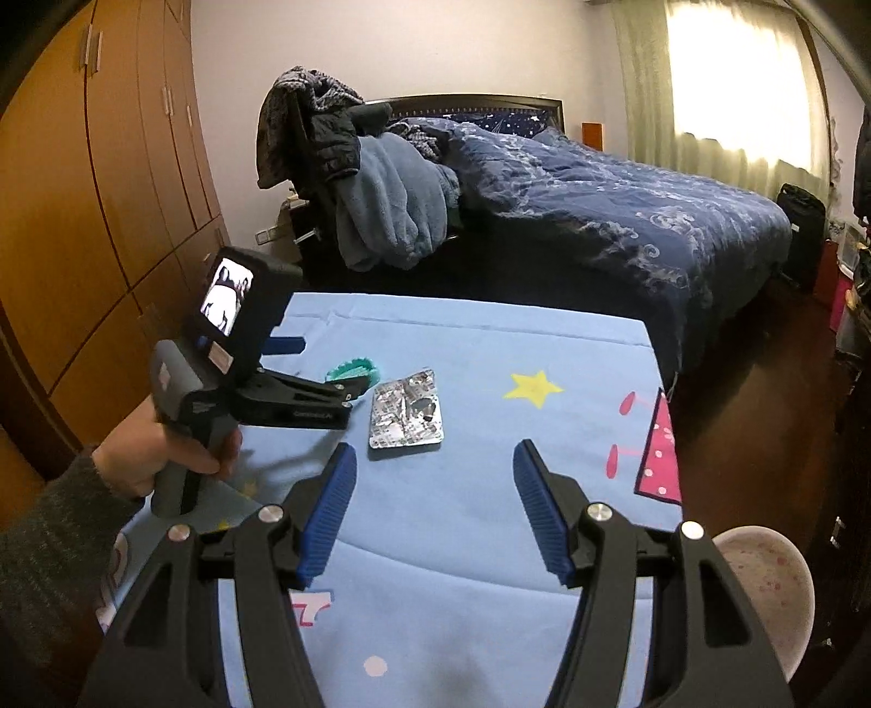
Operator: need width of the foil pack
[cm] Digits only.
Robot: 5.8
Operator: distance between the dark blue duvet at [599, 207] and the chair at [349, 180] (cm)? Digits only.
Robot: 55.3
